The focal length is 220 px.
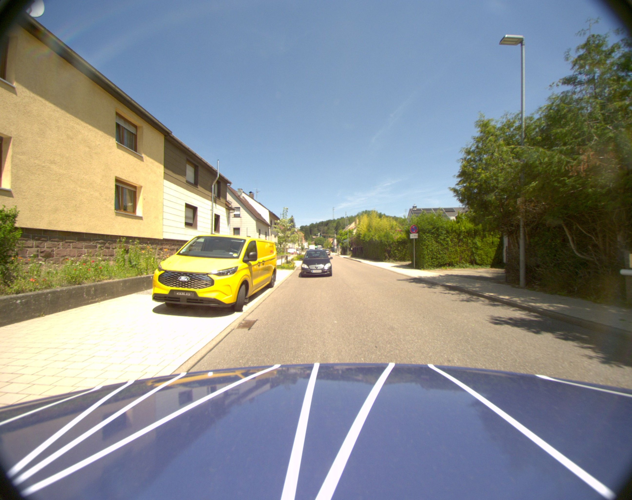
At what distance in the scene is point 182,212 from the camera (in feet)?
44.2

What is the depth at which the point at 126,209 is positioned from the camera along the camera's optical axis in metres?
10.3

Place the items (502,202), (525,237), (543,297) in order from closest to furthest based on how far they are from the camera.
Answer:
(543,297) → (525,237) → (502,202)

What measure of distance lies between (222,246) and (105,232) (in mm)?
5535

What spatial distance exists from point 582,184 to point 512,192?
1.56 m

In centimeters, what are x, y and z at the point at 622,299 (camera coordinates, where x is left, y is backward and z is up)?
(-705, -513, -109)

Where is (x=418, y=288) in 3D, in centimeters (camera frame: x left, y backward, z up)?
(-403, -886, -145)

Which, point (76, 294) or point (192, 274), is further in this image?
point (76, 294)

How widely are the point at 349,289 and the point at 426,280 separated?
417 centimetres

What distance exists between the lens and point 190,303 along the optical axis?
4.70 meters

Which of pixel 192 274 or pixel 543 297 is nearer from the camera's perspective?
pixel 192 274

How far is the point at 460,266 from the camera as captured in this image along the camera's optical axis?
46.5 ft

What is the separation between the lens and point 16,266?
550cm

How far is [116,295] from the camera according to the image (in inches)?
246

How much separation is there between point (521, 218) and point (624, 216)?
1.88 metres

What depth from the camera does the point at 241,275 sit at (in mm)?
5527

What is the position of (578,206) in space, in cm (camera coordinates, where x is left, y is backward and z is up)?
(-608, -516, 108)

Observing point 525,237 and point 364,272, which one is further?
point 364,272

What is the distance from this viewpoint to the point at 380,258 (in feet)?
76.8

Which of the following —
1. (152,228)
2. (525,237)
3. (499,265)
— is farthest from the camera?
(499,265)

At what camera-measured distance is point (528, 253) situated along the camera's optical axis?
720cm

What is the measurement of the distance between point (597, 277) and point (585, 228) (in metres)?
1.24

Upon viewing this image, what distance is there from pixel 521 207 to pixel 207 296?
915cm
